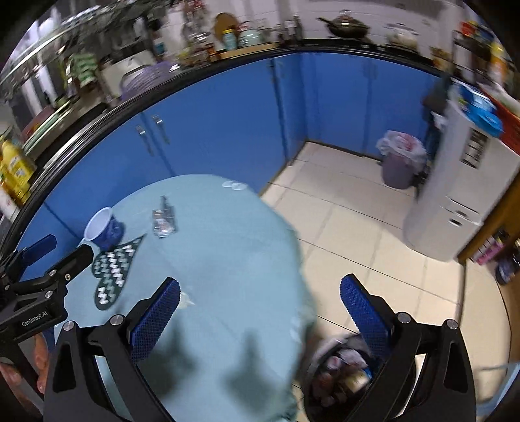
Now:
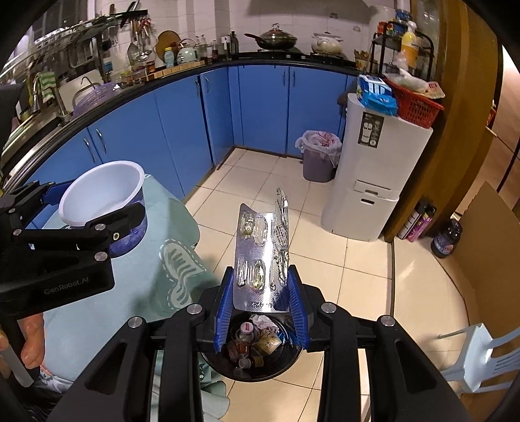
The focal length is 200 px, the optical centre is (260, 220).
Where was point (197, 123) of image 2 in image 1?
[271, 112]
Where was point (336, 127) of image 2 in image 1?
[416, 129]
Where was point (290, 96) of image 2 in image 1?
[370, 91]
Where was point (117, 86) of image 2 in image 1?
[174, 67]
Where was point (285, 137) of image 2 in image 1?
[363, 135]
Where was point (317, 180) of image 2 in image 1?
[397, 186]
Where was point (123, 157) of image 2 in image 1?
[187, 149]
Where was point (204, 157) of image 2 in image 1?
[277, 151]
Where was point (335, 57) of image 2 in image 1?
[411, 51]
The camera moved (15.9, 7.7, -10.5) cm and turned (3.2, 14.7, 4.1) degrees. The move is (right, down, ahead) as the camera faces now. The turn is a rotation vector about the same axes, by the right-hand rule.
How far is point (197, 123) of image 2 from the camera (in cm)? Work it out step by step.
Same point in image 1: (271, 112)
Lens distortion: too large to triangulate
Depth by eye: about 108.1 cm
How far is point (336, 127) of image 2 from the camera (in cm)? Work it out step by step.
Same point in image 1: (416, 129)
Lens distortion: too large to triangulate
Depth by eye: about 120.4 cm
